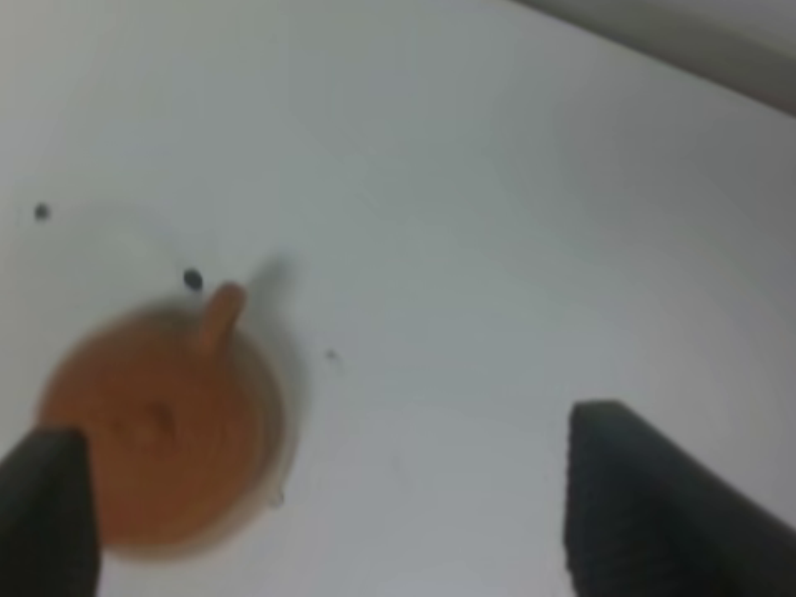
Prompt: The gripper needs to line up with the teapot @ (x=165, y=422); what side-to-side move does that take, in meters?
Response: left 0.040

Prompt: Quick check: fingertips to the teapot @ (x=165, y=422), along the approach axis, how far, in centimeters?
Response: 22.4

